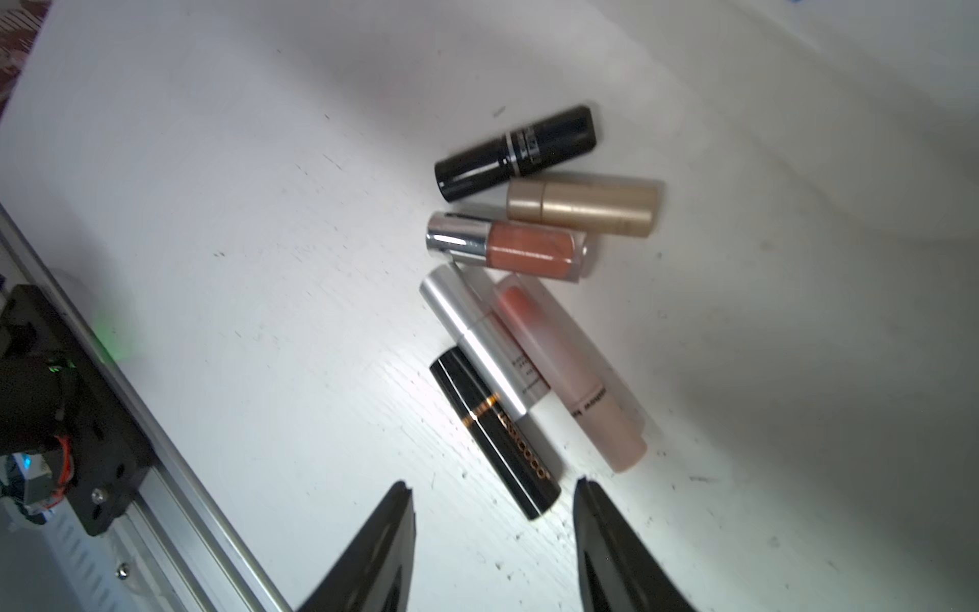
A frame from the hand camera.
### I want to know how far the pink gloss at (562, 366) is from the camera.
5.9 inches.

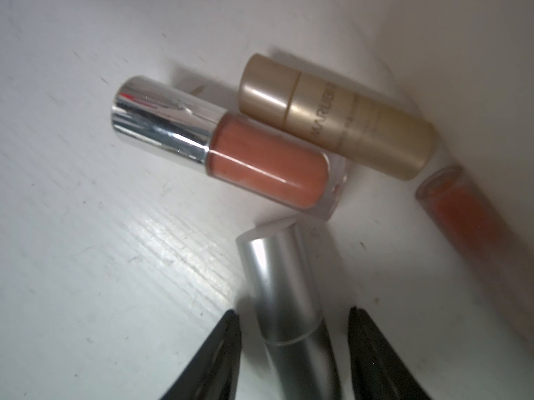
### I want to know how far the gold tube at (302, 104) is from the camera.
3.0 inches.

